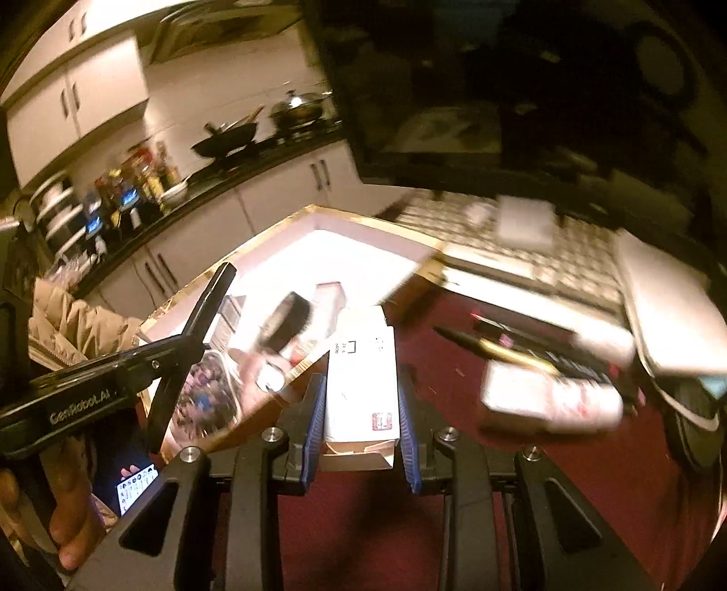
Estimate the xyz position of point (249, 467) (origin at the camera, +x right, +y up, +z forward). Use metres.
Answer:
(-0.029, -0.042, 0.062)

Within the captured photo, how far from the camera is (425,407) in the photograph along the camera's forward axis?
0.308 ft

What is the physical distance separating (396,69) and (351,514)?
0.435 m

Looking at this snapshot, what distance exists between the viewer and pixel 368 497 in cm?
15.3

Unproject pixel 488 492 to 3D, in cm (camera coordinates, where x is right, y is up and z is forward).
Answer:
(3.1, -4.4, 5.2)

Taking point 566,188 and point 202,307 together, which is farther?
point 566,188

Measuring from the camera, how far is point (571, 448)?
136mm

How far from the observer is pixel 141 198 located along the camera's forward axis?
68.8 centimetres

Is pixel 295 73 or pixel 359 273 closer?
pixel 359 273

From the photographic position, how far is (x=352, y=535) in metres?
0.134

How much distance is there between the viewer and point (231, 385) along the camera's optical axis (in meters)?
0.204

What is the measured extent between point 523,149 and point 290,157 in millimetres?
975

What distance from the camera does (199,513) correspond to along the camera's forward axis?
4.8 cm

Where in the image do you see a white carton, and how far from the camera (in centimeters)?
(362, 387), 10.9 centimeters

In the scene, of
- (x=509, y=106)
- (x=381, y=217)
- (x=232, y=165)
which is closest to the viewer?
(x=509, y=106)

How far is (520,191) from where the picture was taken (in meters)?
0.276

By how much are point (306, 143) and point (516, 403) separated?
1.188 meters

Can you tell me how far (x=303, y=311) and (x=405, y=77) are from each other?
11.70 inches
